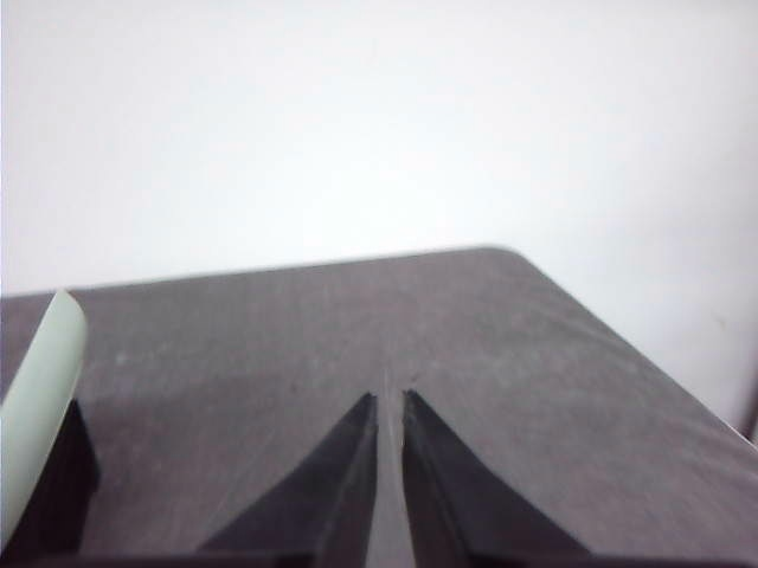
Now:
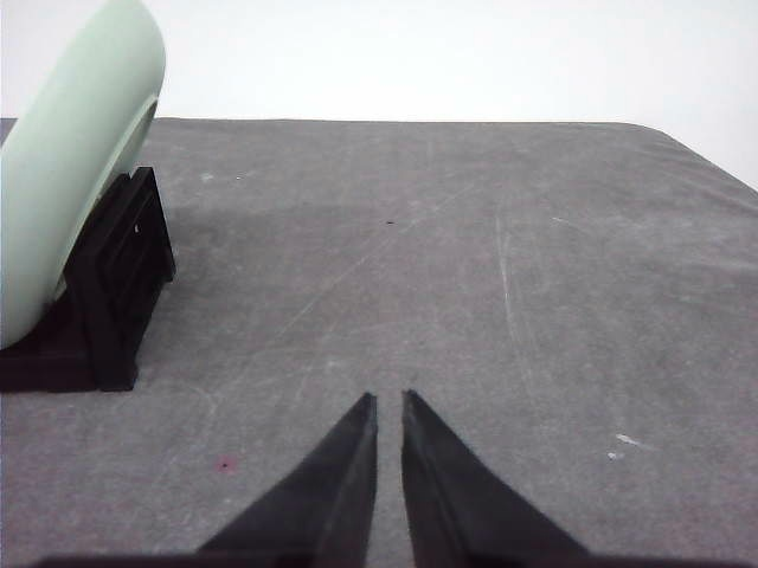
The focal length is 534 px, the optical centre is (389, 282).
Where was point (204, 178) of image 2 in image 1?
[119, 359]
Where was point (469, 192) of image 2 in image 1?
[361, 343]
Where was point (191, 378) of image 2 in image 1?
out of view
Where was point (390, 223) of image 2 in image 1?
[294, 388]
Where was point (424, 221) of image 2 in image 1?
[323, 383]
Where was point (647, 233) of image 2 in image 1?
[504, 370]
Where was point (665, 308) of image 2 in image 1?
[517, 449]
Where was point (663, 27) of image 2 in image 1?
[506, 173]
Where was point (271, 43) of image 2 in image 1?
[172, 215]
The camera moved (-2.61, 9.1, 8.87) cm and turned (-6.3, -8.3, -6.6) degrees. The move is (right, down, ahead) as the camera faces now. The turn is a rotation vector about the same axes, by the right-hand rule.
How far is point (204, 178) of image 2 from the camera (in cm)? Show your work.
In image 1: (119, 359)
Lens distortion: small
With the camera's turn undone = (119, 359) rotated by (6.3, 8.3, 6.6) degrees = (208, 272)
Shift in y = 272 − 178 = 94 px
Pixels from centre = 272 − 282 = -10 px
Depth = (focal length × move down − pixels from centre × move ahead) / shift = (534 × 9.1 − (-10) × 8.87) / 94 = (4859.4 − (-88.7)) / 94 = 4948.1 / 94 = 52.6 cm
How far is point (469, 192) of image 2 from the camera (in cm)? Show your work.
In image 1: (361, 343)
Lens distortion: small
With the camera's turn undone = (361, 343) rotated by (6.3, 8.3, 6.6) degrees = (435, 285)
Shift in y = 285 − 192 = 93 px
Pixels from centre = 285 − 282 = 3 px
Depth = (focal length × move down − pixels from centre × move ahead) / shift = (534 × 9.1 − 3 × 8.87) / 93 = (4859.4 − 26.61) / 93 = 4832.79 / 93 = 52.0 cm
